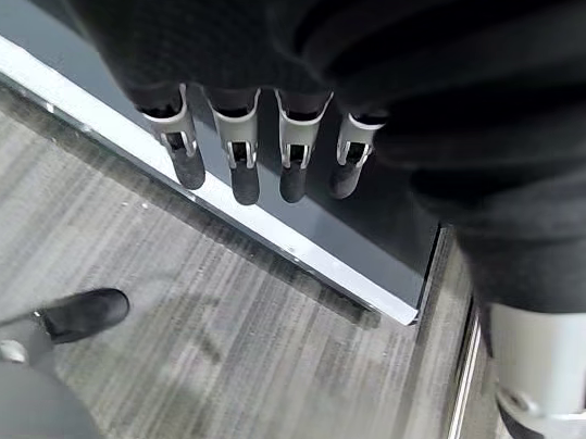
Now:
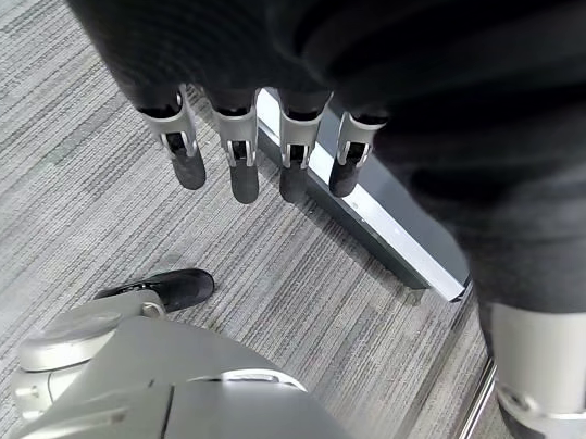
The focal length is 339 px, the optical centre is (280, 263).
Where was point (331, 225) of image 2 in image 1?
[277, 262]
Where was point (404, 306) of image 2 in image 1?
[366, 331]
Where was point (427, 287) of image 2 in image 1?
[381, 312]
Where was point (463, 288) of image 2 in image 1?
[417, 311]
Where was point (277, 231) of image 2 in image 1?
[220, 284]
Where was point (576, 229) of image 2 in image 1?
on the gripper
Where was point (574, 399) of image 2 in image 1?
on the gripper
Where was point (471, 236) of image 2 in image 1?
on the gripper
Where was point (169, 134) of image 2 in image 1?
on the gripper
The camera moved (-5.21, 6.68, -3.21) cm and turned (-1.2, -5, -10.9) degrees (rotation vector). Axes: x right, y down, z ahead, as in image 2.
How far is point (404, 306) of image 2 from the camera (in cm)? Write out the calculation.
In image 1: (366, 331)
Lens distortion: small
Corrected for the turn = (366, 331) rotated by (1.2, 5, 10.9) degrees = (383, 343)
Parallax in y = 343 - 306 = 37 px
Pixels from centre = 343 - 263 = 80 px
Depth = (focal length * move down - pixels from centre * move ahead) / parallax = (339 * 6.68 - 80 * (-3.21)) / 37 = (2264.52 - (-256.8)) / 37 = 2521.32 / 37 = 68.1 cm
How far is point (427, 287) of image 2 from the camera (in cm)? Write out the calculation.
In image 1: (381, 312)
Lens distortion: small
Corrected for the turn = (381, 312) rotated by (1.2, 5, 10.9) degrees = (403, 328)
Parallax in y = 328 - 287 = 41 px
Pixels from centre = 328 - 263 = 65 px
Depth = (focal length * move down - pixels from centre * move ahead) / parallax = (339 * 6.68 - 65 * (-3.21)) / 41 = (2264.52 - (-208.65)) / 41 = 2473.17 / 41 = 60.3 cm
